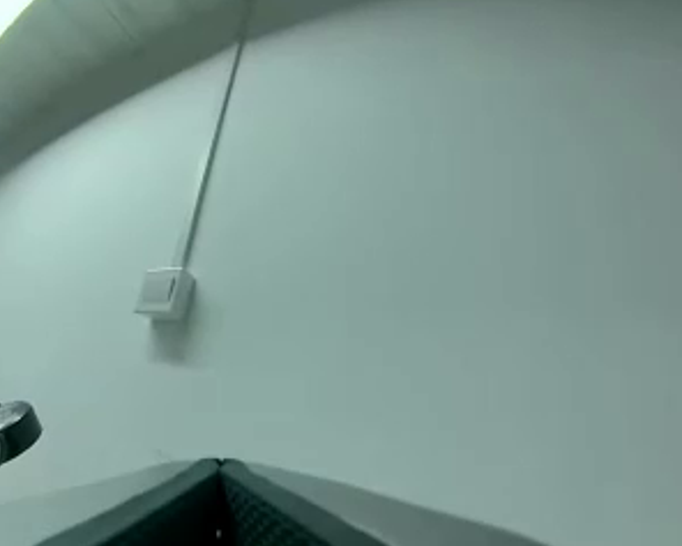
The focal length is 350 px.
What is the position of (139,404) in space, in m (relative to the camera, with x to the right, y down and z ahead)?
(-0.317, 0.218, 0.476)

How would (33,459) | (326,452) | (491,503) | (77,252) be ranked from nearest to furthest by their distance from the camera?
(491,503) → (326,452) → (33,459) → (77,252)

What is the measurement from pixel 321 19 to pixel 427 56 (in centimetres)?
37.8

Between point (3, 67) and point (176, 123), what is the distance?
1.423 m

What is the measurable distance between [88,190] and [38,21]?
3.466ft

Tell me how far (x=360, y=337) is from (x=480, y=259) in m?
0.185

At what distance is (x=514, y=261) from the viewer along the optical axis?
1.497 feet

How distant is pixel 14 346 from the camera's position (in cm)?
62.7

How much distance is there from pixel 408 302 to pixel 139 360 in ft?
1.460

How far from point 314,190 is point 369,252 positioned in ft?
0.519

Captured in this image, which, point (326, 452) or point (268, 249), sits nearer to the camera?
point (326, 452)

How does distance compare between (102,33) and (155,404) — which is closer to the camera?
(155,404)

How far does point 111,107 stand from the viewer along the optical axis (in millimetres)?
1058

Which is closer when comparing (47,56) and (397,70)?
(397,70)

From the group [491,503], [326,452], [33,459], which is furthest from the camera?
[33,459]

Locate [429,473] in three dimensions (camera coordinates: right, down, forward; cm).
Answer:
(10.9, 21.6, 36.7)

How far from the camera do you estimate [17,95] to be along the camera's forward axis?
126.0cm

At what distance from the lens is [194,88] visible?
886mm

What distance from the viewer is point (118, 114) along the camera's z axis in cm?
99.8

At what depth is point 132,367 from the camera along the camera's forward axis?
51.3 centimetres

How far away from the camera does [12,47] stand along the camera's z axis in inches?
40.34

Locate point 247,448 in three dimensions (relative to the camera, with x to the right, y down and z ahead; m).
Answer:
(-0.112, 0.231, 0.414)

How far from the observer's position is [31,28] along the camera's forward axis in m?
0.986
